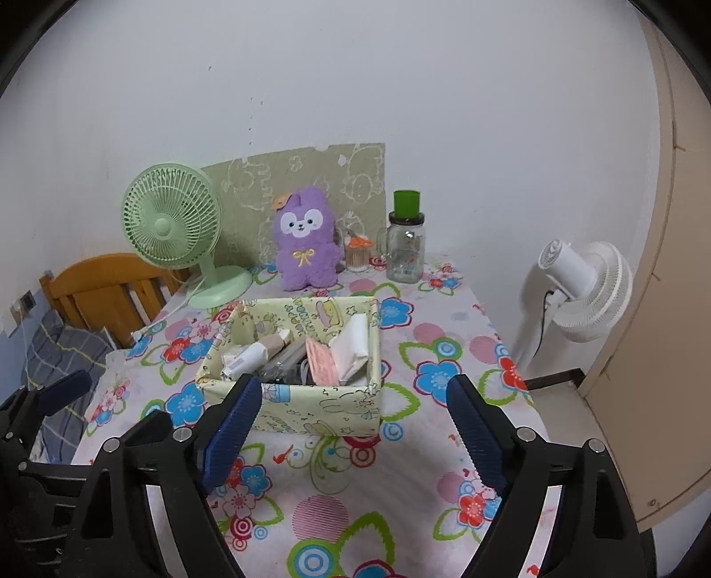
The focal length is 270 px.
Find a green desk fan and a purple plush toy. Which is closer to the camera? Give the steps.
Green desk fan: at (171, 217), depth ≈ 37.9 cm
Purple plush toy: at (305, 221), depth ≈ 53.7 cm
Compare the depths: 37.9 < 53.7
Answer: green desk fan
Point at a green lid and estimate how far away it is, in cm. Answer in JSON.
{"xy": [405, 199], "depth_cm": 47.5}
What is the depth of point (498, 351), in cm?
38.2
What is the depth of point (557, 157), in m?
0.500
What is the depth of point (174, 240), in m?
0.404
